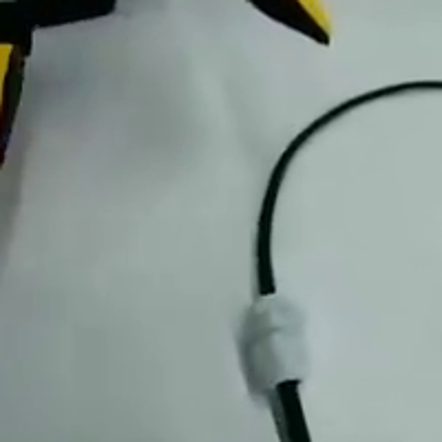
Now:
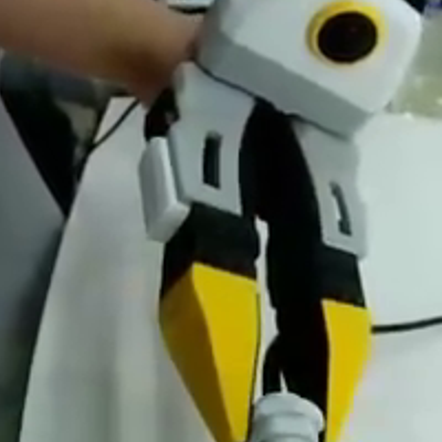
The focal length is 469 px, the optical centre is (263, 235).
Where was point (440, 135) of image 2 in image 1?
[366, 0]
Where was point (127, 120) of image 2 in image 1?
hidden
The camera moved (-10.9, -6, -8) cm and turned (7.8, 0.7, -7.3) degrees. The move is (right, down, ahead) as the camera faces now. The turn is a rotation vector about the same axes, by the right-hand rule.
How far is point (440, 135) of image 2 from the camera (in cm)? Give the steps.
In image 1: (366, 0)
Lens distortion: too large to triangulate
Depth by eye ≈ 66.5 cm
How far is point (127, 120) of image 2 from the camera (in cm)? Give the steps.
In image 1: hidden, so can't triangulate
Depth by eye ≈ 56.0 cm
